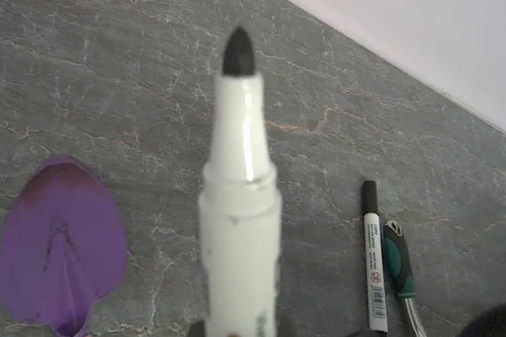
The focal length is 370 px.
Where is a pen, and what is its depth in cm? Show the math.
Position in the image: (231, 322)
Endpoints: (201, 247), (280, 247)
Size in pixels = 280 - 201 = 79 px
Real size ≈ 1.2 cm
Depth = focal length * real size / size in pixels = 370 * 1.2 / 79 = 5.6 cm
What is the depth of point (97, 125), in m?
0.284
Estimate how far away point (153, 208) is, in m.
0.275
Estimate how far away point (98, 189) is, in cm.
24.1
